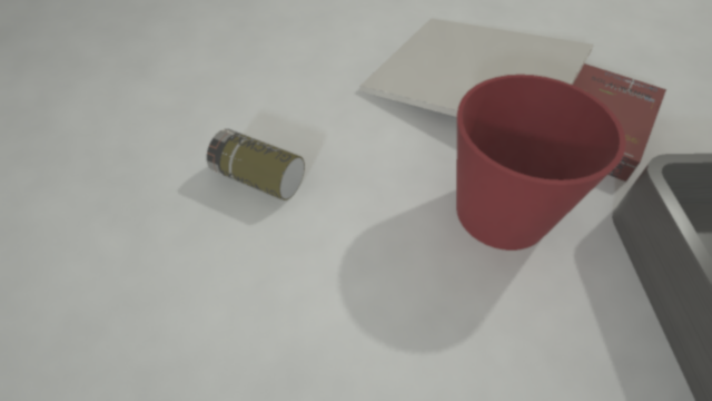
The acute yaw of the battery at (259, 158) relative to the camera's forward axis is 63°.
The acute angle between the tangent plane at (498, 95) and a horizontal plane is 80°.
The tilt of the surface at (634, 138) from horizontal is 0°.
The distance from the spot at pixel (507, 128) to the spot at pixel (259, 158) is 0.167 metres.
